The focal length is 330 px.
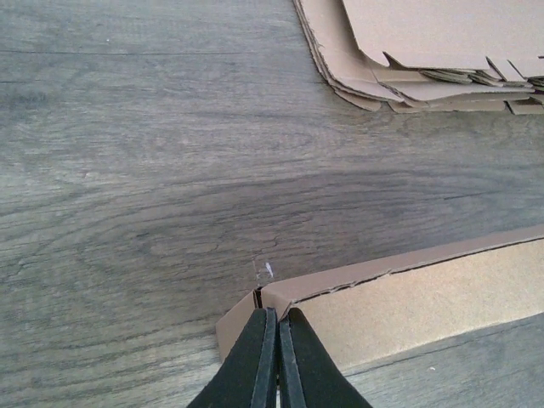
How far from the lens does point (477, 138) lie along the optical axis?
0.367 meters

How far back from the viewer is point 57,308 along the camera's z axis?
20.5 centimetres

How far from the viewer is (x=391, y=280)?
0.371ft

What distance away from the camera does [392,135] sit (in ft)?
1.103

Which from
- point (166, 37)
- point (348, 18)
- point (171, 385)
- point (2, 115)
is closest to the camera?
point (171, 385)

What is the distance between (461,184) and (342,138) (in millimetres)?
131

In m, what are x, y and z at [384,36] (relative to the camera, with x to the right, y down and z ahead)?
(0.118, -0.184, 0.356)

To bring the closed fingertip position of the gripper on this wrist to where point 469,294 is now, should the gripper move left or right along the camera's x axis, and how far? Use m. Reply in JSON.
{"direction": "right", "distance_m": 0.070}

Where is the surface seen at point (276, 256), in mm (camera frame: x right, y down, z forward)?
(1, 38, 254)

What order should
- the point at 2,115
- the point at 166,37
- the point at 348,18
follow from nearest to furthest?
the point at 2,115, the point at 166,37, the point at 348,18

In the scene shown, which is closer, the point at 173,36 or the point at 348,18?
the point at 173,36

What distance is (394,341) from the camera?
0.110 meters

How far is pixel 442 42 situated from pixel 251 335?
1.356ft

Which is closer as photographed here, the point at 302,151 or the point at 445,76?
the point at 302,151

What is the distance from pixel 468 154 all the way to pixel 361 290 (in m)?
0.314

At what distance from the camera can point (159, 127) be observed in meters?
0.275

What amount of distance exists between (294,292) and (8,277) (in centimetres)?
19.9

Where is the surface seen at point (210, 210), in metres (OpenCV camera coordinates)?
(-0.050, 0.003, 0.256)

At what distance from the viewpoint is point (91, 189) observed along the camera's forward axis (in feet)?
0.788

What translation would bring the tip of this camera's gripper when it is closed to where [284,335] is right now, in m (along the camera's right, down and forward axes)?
(0.001, -0.006, -0.021)

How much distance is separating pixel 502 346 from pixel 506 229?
0.114 m

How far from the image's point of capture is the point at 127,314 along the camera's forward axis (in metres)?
0.213

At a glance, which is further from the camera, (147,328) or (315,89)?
(315,89)

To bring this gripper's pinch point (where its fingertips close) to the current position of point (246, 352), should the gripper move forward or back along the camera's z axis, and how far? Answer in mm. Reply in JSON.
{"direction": "back", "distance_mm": 29}

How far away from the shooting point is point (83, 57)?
0.285m

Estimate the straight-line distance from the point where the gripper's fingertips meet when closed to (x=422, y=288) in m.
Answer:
0.055

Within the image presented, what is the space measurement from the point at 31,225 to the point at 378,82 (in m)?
0.334
